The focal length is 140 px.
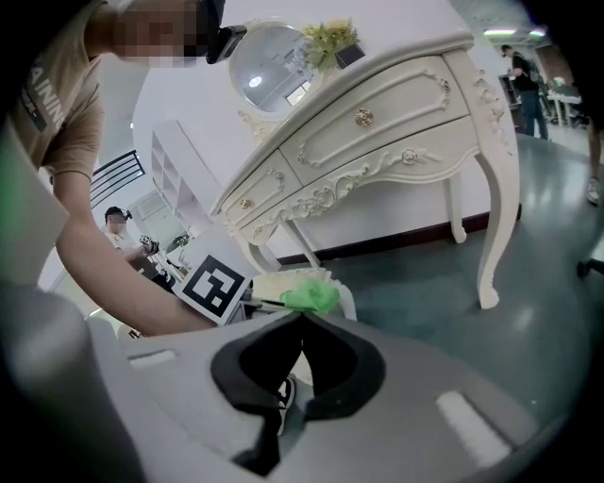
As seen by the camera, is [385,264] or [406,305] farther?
[385,264]

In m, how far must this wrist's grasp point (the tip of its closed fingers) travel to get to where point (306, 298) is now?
0.128

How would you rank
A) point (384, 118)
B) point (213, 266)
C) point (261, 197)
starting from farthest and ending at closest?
point (261, 197)
point (384, 118)
point (213, 266)

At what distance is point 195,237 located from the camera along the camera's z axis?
98.7 centimetres

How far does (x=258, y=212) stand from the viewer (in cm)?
48.7

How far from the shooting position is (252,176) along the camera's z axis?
1.357ft

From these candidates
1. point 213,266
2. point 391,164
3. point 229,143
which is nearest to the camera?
point 213,266

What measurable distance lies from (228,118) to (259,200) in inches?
32.33

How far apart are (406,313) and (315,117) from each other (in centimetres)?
77.5

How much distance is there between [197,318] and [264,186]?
38.7 centimetres

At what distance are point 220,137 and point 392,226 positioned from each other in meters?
1.346

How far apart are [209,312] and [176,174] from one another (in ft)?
5.599

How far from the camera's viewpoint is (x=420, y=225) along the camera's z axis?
677mm

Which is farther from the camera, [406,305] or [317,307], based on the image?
[406,305]

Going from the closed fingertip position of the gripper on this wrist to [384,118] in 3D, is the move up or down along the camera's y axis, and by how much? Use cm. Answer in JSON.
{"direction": "up", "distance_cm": 27.3}

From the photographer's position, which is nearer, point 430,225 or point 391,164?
point 391,164

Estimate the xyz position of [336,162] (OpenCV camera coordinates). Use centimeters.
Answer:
(7.5, -17.8, 29.9)

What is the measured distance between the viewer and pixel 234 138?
81.0 centimetres

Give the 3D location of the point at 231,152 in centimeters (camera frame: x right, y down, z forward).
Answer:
(-53.3, -65.5, 89.7)

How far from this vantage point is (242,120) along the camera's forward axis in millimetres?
702

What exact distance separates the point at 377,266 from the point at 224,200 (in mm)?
886

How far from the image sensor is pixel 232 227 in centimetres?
64.4

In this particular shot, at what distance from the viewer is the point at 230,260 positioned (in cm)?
116.9

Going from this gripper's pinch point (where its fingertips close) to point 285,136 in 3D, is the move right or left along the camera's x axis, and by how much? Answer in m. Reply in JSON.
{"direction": "left", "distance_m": 0.037}

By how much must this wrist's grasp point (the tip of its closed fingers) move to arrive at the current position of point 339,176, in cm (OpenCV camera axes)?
(9.0, -20.2, 20.6)

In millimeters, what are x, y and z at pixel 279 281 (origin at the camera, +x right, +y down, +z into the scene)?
(-72, 125, 421)

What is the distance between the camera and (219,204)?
0.536m
